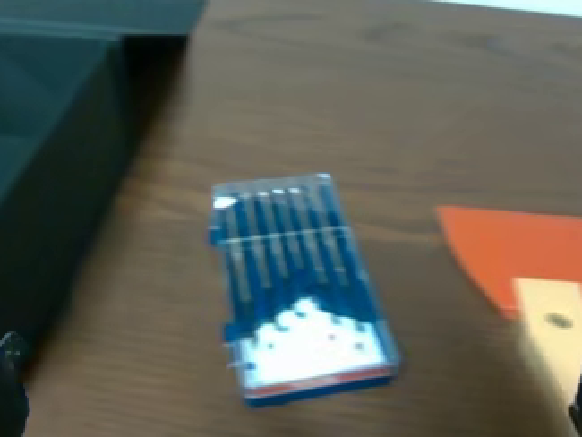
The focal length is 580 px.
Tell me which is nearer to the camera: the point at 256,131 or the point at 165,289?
the point at 165,289

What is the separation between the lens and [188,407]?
25.1cm

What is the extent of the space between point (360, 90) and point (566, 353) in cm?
24.7

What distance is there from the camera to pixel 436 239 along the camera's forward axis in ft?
1.078

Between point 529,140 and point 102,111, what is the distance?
0.281 meters

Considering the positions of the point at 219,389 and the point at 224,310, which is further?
the point at 224,310

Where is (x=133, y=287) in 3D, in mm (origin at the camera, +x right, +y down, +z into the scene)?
(-79, 34, 295)

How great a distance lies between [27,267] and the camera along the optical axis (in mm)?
245

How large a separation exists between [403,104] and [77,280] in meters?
0.258

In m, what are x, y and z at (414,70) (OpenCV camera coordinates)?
(0.100, -0.120, 0.463)

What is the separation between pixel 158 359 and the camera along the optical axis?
267mm

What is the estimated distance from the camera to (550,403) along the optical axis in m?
0.258

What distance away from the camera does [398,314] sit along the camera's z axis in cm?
28.9

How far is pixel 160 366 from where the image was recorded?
10.40 inches

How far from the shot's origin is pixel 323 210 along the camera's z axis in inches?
12.96

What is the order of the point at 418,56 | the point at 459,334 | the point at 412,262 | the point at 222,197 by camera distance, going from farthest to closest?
the point at 418,56 → the point at 222,197 → the point at 412,262 → the point at 459,334

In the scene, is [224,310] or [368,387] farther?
[224,310]

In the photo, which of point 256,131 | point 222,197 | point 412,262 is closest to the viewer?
point 412,262

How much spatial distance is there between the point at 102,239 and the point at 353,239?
138mm

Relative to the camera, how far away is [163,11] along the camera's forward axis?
20.32 inches

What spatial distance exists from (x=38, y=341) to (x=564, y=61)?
1.478 ft

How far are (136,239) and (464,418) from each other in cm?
18.8

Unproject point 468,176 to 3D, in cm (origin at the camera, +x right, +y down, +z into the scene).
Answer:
(11.3, -2.7, 36.9)
